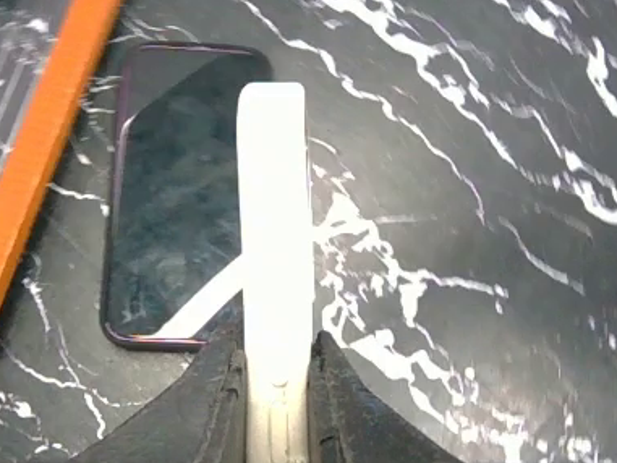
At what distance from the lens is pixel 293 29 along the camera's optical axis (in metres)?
0.368

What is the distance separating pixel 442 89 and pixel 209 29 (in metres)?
0.124

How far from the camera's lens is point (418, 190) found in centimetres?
35.1

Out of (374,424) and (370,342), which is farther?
(370,342)

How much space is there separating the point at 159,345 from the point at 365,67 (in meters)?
0.175

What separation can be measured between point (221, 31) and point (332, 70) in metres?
0.061

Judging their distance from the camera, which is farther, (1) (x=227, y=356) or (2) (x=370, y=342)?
(2) (x=370, y=342)

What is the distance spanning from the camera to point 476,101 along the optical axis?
0.367m

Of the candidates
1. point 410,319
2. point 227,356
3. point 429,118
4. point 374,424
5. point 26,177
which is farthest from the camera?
point 429,118

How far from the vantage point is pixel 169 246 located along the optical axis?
1.058 feet

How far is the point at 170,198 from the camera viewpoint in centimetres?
32.9

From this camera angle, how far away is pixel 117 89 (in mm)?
344

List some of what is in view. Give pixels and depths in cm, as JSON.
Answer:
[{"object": "dark phone", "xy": [174, 214], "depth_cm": 32.7}, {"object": "white phone case", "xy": [274, 237], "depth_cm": 12.2}]

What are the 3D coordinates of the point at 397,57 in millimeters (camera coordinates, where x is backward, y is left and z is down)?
(-369, -46, -90)

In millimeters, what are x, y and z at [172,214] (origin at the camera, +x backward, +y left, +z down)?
(-327, 64, -8)

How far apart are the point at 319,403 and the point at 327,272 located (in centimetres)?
23.6

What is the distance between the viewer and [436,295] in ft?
1.109

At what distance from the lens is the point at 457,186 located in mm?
354
